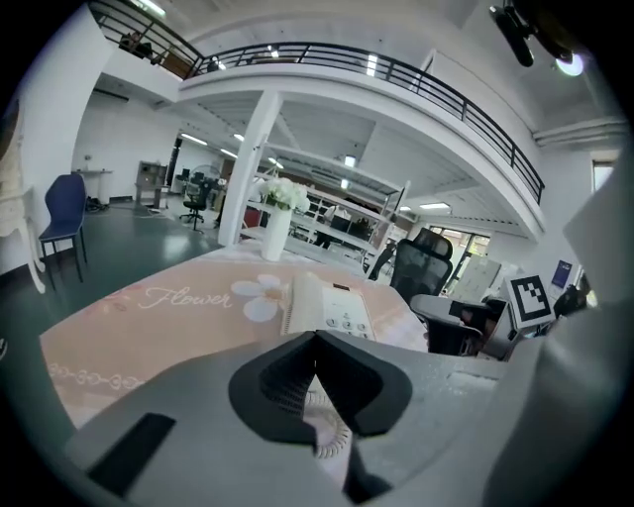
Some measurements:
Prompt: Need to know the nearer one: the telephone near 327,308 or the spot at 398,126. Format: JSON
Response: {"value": "telephone near 327,308"}

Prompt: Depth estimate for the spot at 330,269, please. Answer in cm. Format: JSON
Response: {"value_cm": 60.6}

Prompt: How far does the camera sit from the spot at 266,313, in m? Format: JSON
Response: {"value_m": 0.266}

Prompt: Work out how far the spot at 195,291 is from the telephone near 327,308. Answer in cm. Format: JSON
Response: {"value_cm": 25.3}

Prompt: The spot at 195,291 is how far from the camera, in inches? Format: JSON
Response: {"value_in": 9.4}

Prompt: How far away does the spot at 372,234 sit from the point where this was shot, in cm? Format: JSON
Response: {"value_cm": 225.4}

